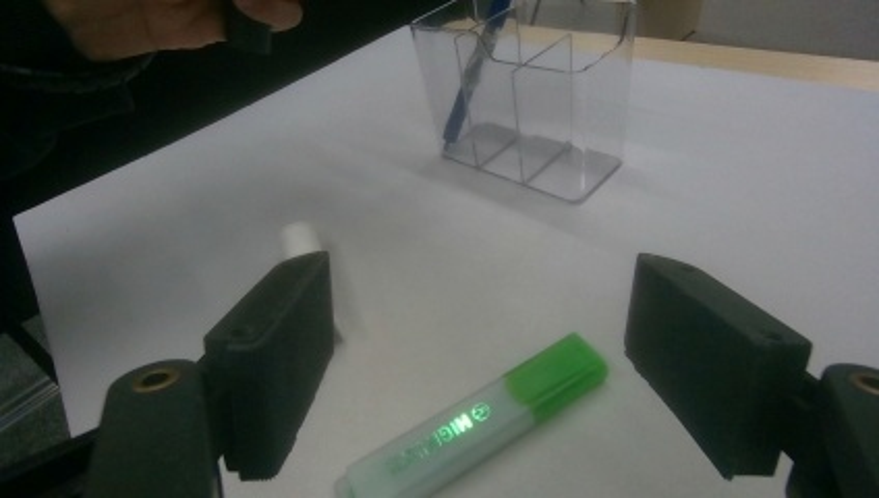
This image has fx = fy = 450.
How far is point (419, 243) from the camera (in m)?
0.29
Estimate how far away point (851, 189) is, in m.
0.25
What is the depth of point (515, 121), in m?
0.28
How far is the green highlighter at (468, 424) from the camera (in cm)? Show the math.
Physical size ~ 2.3 cm
Edge pixels: (457, 405), (487, 457)
Size in the image = sqrt((487 - 457)**2 + (457 - 405)**2) = 60 px
Distance from the camera = focal length * physical size / size in the image = 450 * 2.3 / 60 = 17.2 cm
